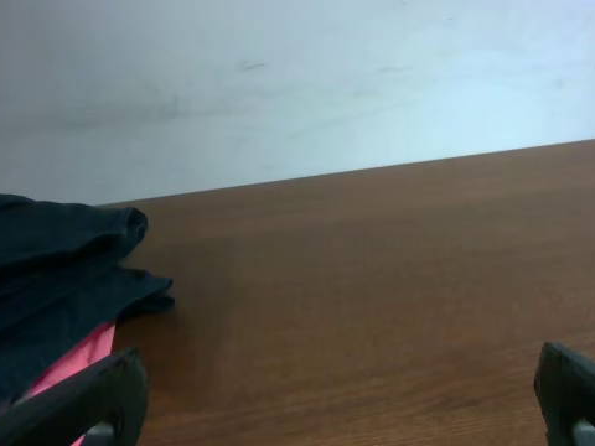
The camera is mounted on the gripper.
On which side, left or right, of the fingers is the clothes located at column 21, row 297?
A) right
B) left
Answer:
B)
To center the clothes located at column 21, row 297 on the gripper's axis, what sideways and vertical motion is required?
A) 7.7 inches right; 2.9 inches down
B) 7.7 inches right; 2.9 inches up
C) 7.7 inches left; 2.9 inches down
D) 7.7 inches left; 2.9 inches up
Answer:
C)
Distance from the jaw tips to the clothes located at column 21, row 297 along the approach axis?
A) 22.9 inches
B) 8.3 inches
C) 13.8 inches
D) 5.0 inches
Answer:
D)
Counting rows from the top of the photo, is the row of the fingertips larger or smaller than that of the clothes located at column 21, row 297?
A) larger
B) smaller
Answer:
A)
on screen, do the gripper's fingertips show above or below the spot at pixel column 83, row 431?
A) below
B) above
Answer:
B)
